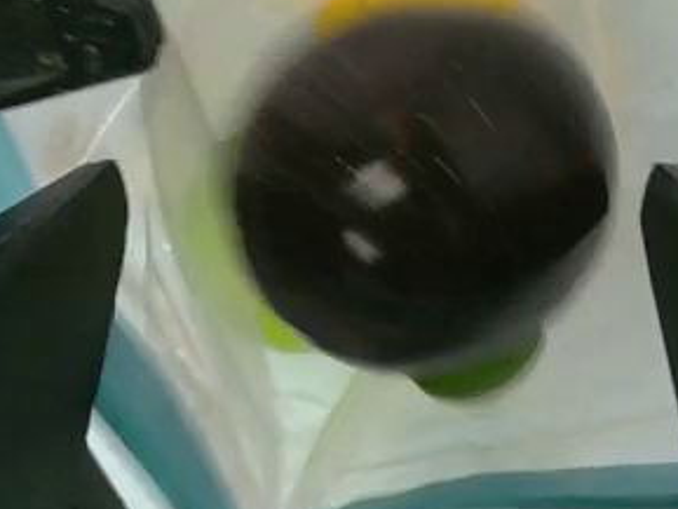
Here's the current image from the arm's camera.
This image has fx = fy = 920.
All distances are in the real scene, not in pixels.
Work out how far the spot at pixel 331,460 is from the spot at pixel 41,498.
236 mm.
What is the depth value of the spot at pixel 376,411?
347 mm.
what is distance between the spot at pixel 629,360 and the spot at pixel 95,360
238 mm.
